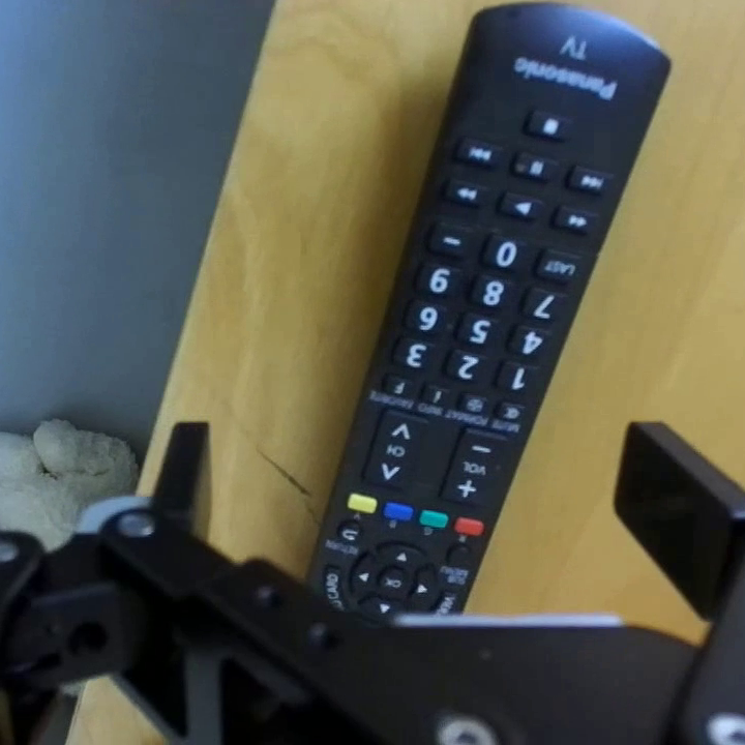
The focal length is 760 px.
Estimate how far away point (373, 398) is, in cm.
21.1
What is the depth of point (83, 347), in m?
0.480
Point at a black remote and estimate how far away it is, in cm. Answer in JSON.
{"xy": [559, 73], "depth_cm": 18.2}
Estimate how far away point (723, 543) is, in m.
0.125
